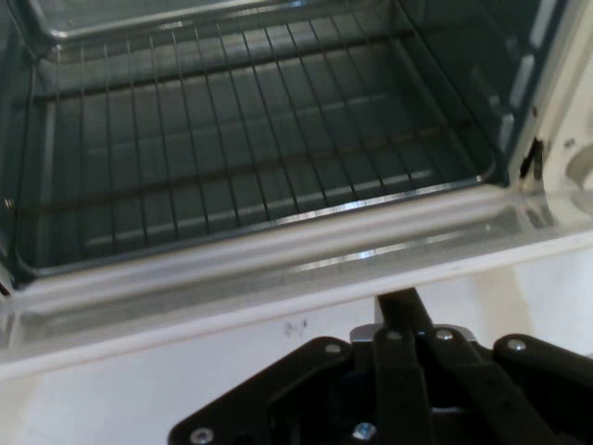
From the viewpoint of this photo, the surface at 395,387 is 11.0 centimeters away.
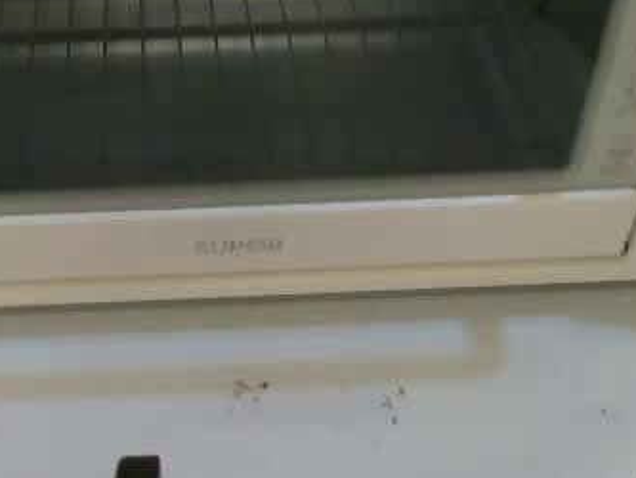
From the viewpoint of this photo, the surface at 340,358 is 61.1 centimeters away.
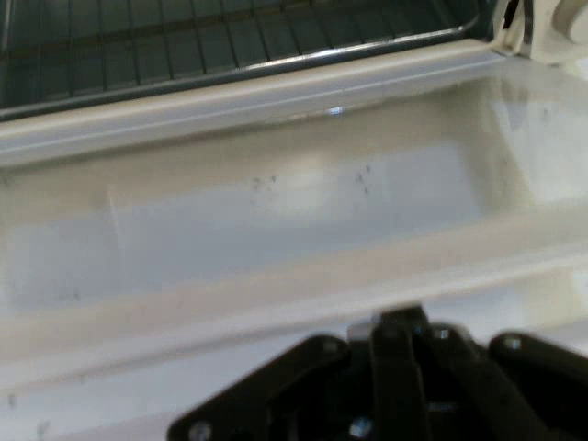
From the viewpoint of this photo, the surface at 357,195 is 40.3 centimeters away.
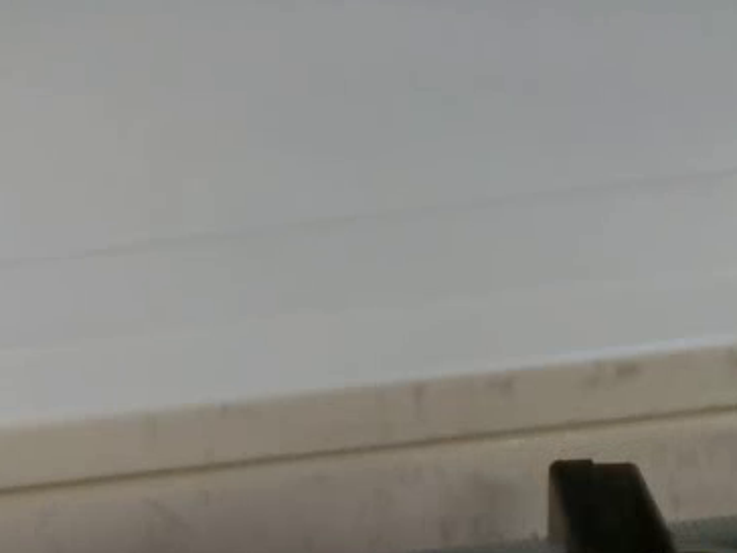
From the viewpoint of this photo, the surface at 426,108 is 31.2 centimeters away.
